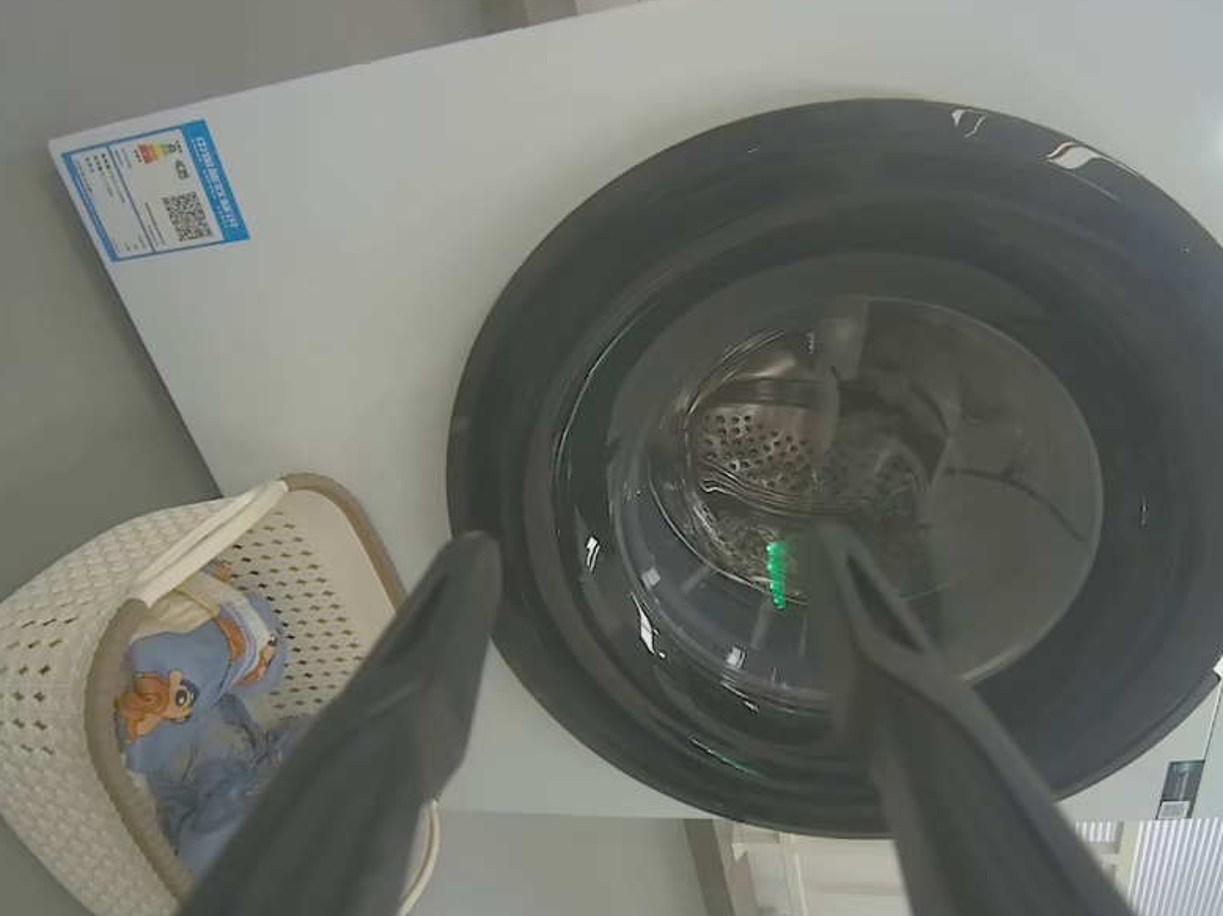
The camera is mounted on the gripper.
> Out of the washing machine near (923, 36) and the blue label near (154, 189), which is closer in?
The washing machine.
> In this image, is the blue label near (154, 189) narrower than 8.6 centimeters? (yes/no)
Yes.
